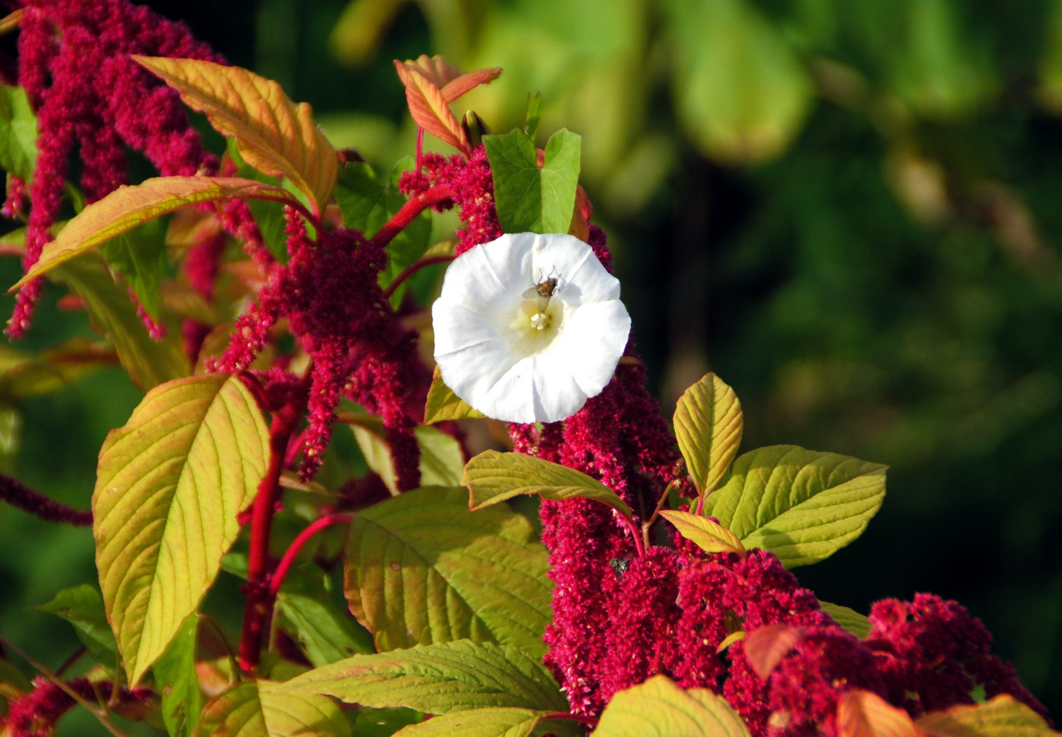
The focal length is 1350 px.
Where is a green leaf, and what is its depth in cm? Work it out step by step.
Position in the image: (173, 506)
Edges: (131, 682), (216, 374)
Apparent span = √((216 - 131)² + (682 - 374)²) = 320 px
Physical span ≈ 8.8 cm
Depth = focal length · physical span / apparent span = 1350 · 8.8 / 320 = 37.1 cm
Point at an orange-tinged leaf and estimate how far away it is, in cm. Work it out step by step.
Position in the image: (139, 213)
Edges: (9, 289), (280, 187)
Apparent span = √((280 - 9)² + (289 - 187)²) = 290 px
Physical span ≈ 7.6 cm
Depth = focal length · physical span / apparent span = 1350 · 7.6 / 290 = 35.4 cm
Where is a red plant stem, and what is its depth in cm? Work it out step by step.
Position in the image: (263, 534)
Edges: (246, 670), (288, 402)
Apparent span = √((288 - 246)² + (670 - 402)²) = 271 px
Physical span ≈ 8.4 cm
Depth = focal length · physical span / apparent span = 1350 · 8.4 / 271 = 41.8 cm
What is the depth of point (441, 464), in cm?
48.5
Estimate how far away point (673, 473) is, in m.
0.372
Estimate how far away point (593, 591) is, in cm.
35.7
